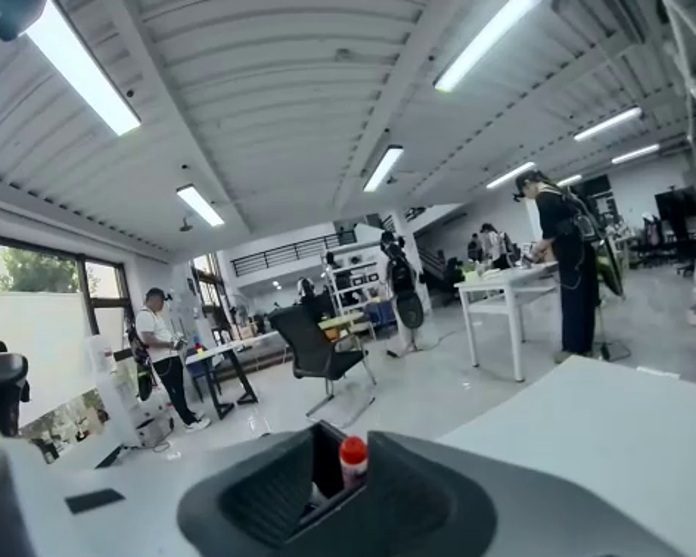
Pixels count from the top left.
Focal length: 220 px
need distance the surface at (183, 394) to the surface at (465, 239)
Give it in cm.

603 centimeters

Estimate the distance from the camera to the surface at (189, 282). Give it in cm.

444 centimeters

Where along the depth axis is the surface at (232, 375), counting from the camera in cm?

370 centimeters

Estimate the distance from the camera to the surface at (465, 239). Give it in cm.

507 centimeters

